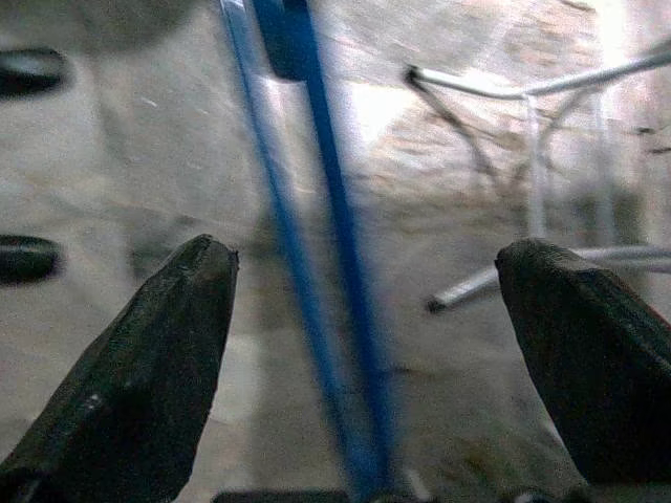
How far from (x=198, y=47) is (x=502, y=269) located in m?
0.72

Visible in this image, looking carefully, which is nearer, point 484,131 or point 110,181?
point 110,181

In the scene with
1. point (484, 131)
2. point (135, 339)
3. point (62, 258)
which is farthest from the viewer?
point (484, 131)

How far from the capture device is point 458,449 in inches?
34.67

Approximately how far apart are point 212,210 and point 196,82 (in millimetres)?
210

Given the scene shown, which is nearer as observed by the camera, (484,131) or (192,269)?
(192,269)

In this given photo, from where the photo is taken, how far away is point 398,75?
830 millimetres

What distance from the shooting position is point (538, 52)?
3.163 feet

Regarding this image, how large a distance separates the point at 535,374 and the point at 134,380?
76mm

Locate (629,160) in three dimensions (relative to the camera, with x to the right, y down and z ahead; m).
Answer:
(0.743, -0.220, 1.054)

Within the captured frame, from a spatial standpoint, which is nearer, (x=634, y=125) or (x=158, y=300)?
(x=158, y=300)

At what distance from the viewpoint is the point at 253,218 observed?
2.372 feet

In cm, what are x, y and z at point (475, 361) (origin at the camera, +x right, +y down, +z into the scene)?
(29.9, 24.0, 89.4)

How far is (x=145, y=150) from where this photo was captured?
66.6 cm

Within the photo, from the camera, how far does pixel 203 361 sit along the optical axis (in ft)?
0.26

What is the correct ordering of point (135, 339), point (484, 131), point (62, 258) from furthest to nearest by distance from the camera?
point (484, 131) → point (62, 258) → point (135, 339)

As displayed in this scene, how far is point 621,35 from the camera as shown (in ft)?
3.44

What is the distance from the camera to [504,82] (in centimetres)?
93.2

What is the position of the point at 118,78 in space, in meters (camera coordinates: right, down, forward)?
(-0.336, -0.265, 0.652)

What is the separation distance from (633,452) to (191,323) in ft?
0.24

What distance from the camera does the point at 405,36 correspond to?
0.84m

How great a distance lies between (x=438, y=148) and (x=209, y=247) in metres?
0.84

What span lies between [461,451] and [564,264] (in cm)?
93.3
